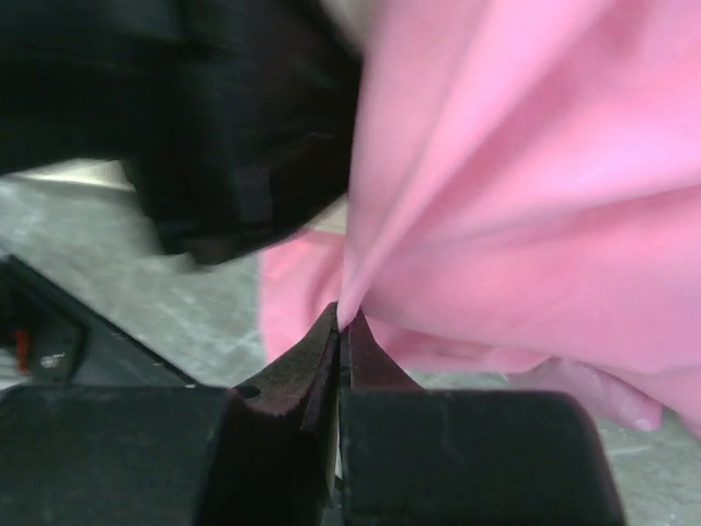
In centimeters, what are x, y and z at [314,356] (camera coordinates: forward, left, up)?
(9.6, 1.0, -2.1)

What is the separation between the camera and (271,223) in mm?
113

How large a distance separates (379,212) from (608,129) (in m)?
0.07

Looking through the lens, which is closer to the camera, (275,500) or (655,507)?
(275,500)

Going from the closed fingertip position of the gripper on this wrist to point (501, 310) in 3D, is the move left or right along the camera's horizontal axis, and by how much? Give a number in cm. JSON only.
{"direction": "right", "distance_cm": 5.5}

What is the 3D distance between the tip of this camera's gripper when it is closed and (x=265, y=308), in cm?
11.3

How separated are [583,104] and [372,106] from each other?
6.3cm

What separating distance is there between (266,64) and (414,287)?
0.09m

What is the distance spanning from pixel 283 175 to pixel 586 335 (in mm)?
121

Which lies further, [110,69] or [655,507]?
[655,507]

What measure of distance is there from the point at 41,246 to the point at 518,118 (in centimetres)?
39.9

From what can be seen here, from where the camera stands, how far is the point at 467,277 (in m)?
0.15

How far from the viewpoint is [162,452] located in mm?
31

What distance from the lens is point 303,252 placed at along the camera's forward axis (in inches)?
9.82

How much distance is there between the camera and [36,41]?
0.07 m

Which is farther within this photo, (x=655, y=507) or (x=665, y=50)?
(x=655, y=507)

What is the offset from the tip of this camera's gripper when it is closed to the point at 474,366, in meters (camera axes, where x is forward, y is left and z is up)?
(0.058, -0.061, -0.033)

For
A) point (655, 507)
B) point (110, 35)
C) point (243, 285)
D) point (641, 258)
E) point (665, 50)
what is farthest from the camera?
point (243, 285)

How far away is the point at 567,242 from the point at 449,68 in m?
0.07

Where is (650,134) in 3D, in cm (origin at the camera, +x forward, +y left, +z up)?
(12.5, -8.5, 3.7)

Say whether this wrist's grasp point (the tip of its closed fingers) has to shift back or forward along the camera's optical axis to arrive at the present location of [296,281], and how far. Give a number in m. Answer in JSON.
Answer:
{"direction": "forward", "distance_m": 0.096}

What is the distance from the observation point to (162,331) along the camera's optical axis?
32.3cm

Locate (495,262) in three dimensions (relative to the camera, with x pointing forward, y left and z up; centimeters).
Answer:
(14.8, -4.7, -0.1)

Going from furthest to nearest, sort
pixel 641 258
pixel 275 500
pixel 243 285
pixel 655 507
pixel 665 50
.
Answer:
1. pixel 243 285
2. pixel 655 507
3. pixel 641 258
4. pixel 665 50
5. pixel 275 500

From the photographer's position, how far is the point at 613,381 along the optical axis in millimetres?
195

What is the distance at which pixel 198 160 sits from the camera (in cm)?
9.2

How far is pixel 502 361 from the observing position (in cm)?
20.1
